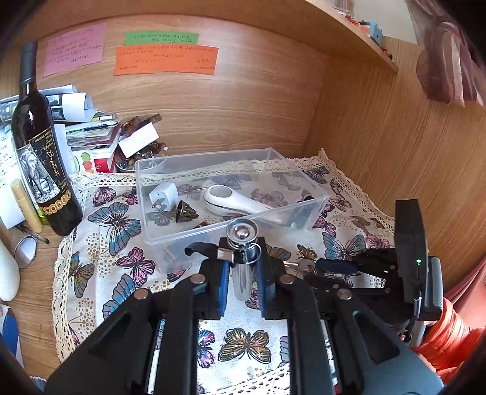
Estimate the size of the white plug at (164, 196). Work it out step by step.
Physical size ≈ 4.5 cm
Edges: (161, 183), (168, 212)
Apparent size = √((168 - 161)² + (212 - 183)²) = 30 px
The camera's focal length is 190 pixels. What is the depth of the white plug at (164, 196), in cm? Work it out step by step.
Distance = focal length · physical size / apparent size = 190 · 4.5 / 30 = 28.5 cm
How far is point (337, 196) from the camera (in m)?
0.416
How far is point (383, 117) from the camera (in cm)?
30.3
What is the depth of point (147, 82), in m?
0.281
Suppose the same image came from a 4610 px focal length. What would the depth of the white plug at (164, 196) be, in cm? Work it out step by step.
Distance = focal length · physical size / apparent size = 4610 · 4.5 / 30 = 691.5 cm
